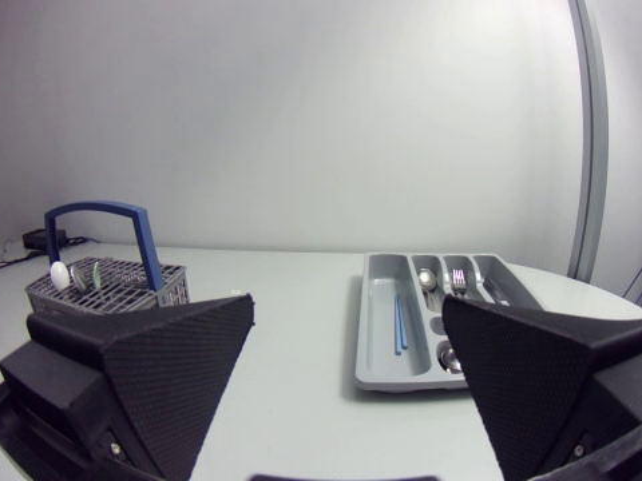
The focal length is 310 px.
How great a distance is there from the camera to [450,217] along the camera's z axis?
0.769 metres

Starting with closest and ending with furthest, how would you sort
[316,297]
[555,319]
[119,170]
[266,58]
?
[555,319] → [316,297] → [266,58] → [119,170]

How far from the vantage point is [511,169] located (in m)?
0.708

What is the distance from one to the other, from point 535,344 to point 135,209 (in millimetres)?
338

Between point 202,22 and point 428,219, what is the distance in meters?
0.876

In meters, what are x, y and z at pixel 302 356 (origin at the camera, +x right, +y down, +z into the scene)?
(-0.026, 0.153, 0.383)

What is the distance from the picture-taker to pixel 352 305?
52.1cm

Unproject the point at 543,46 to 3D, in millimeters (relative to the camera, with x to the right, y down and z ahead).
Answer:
(644, -575, 576)

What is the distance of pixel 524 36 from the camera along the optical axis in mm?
579

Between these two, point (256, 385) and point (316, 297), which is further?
point (316, 297)

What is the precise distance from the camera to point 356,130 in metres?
0.731

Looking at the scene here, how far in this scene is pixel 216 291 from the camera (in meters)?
0.577

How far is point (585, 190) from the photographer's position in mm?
496

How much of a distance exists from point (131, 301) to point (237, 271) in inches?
15.99

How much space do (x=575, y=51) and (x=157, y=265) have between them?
46.33 inches

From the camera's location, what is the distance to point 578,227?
0.529m

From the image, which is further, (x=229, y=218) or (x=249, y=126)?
(x=229, y=218)

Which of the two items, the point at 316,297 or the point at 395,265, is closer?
the point at 316,297

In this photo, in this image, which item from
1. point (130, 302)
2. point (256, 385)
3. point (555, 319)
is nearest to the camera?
point (555, 319)

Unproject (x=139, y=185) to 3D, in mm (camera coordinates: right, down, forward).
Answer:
(-586, -168, 841)

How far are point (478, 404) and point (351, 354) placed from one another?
1.059 feet

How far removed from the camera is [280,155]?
77.1cm

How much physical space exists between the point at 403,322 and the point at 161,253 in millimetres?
707
